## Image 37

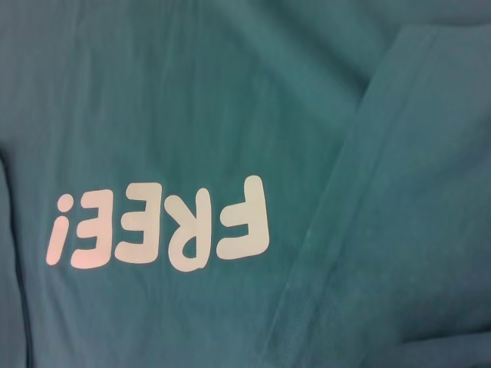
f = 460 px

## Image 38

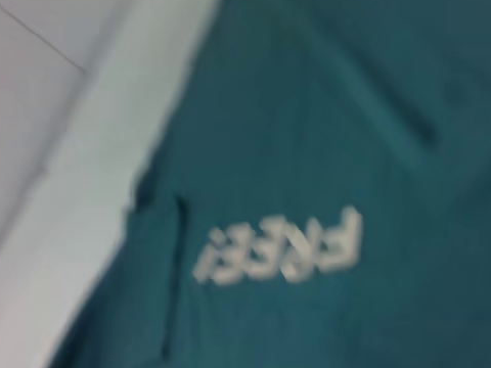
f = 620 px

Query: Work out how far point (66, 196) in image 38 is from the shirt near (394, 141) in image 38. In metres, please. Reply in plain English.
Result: The shirt near (394, 141) in image 38 lies at a distance from point (66, 196) in image 38 of about 0.576 m.
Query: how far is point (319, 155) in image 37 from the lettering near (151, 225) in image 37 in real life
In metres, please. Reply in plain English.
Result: As the crow flies, the lettering near (151, 225) in image 37 to point (319, 155) in image 37 is 0.121 m.
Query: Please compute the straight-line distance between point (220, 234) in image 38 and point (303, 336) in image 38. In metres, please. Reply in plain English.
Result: In the real scene, point (220, 234) in image 38 and point (303, 336) in image 38 are separated by 0.169 m, point to point.
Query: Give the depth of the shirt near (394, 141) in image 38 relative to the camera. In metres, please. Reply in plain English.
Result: The camera sees the shirt near (394, 141) in image 38 at a depth of 0.473 m.
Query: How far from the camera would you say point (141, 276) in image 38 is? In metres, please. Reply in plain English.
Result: Point (141, 276) in image 38 appears at a camera distance of 0.629 m.
